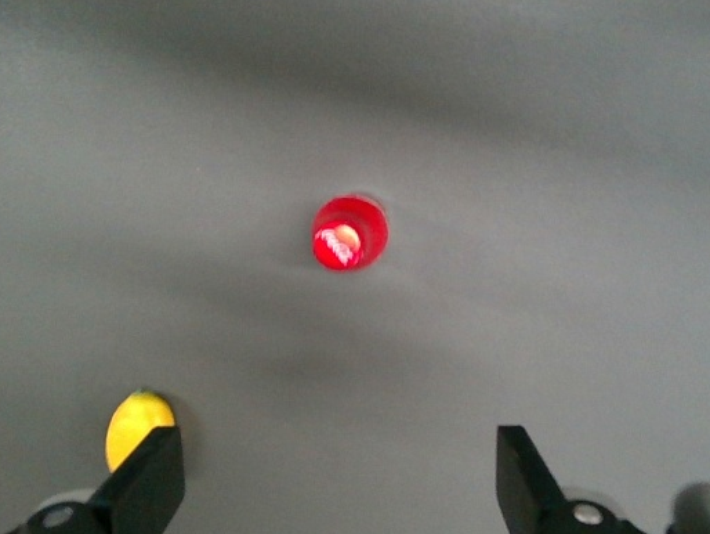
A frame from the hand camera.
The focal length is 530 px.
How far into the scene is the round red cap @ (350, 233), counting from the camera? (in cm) 27.6 cm
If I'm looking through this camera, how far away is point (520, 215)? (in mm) 448 mm
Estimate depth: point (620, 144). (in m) 0.435 m
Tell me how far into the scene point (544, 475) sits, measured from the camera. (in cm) 11.2 cm
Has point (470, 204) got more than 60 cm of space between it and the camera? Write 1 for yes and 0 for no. 0
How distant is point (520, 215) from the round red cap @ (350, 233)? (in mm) 225 mm
